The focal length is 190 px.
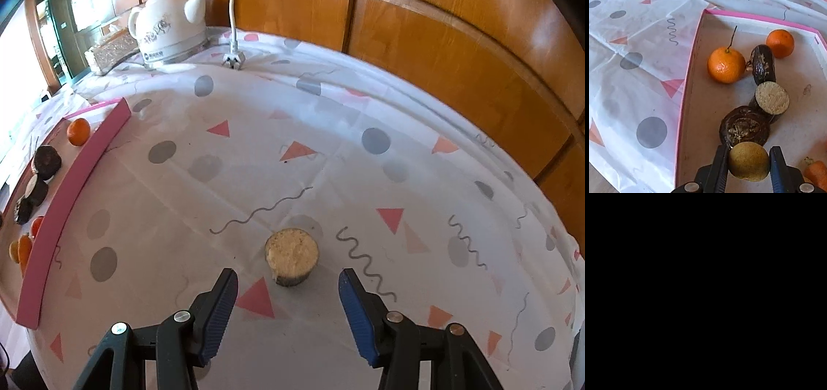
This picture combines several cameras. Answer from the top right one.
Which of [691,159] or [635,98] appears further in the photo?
[635,98]

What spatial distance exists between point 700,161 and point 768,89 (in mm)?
92

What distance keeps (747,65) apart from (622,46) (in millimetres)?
172

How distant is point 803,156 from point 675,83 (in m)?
0.155

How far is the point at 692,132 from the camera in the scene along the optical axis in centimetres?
17.4

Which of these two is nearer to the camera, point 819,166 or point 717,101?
point 819,166

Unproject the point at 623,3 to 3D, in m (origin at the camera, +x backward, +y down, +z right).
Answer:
(-0.324, -0.184, -0.179)

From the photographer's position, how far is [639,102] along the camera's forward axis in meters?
0.191

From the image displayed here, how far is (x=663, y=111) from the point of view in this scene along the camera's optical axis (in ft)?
0.612

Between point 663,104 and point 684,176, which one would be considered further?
point 663,104

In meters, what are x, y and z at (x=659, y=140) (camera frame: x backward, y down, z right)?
(-0.170, 0.040, -0.046)

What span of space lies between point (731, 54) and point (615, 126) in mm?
140

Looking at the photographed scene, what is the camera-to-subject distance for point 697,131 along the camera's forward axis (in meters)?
0.175

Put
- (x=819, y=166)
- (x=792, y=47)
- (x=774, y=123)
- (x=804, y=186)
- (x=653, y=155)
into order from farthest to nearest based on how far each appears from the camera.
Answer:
(x=792, y=47)
(x=774, y=123)
(x=653, y=155)
(x=819, y=166)
(x=804, y=186)

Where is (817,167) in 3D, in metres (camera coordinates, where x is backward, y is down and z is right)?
(-0.137, 0.063, 0.093)

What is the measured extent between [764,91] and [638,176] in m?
0.147

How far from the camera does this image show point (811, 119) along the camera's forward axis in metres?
0.191

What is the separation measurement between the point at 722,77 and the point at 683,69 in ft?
0.175

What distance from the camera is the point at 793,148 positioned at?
16.8 cm

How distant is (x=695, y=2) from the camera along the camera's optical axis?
1.034ft

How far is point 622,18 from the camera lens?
0.287 m

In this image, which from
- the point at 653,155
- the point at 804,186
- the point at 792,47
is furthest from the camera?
the point at 792,47

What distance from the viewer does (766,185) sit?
147mm
